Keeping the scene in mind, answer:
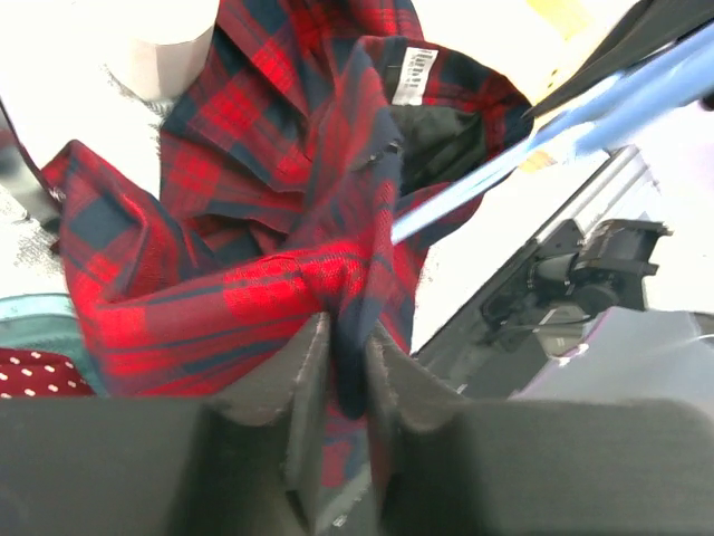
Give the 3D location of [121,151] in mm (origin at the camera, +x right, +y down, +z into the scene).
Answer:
(-192, -102, 367)

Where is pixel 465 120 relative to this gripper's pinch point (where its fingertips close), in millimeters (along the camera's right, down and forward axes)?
(66, -101, 90)

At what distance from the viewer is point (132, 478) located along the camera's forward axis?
3.1 cm

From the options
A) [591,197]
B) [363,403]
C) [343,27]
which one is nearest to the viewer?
[363,403]

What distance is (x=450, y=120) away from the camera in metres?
0.237

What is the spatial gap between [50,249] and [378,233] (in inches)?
12.53

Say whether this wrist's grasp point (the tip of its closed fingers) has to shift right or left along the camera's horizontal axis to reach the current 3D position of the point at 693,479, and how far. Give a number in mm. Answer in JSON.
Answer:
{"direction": "right", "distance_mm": 26}

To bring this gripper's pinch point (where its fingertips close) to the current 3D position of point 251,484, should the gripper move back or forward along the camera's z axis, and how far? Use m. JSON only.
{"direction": "back", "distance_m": 0.099}

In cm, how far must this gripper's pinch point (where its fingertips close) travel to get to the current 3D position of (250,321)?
3.3

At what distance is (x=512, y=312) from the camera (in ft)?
1.688

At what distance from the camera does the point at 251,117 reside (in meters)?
0.389

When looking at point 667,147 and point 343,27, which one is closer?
point 343,27

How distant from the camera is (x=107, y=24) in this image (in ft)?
0.883

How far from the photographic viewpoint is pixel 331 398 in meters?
0.134

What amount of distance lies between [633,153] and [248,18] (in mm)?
583

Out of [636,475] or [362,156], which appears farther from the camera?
[362,156]

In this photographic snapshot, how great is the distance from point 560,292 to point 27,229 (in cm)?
51.8

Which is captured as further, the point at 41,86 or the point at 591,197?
the point at 591,197

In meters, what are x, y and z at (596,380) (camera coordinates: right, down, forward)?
(0.327, 0.142, 0.571)

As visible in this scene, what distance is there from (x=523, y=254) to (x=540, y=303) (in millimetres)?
62

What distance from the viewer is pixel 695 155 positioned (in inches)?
23.58

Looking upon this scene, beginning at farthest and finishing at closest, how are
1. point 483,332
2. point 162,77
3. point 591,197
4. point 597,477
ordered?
point 591,197 > point 483,332 > point 162,77 > point 597,477

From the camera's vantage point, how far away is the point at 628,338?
0.604 m

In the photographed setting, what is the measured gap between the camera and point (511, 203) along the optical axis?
0.539 metres

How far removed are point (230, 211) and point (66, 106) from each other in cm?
15.6

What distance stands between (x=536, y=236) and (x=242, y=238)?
367 millimetres

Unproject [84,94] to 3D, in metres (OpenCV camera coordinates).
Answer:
(-0.220, -0.148, 0.360)
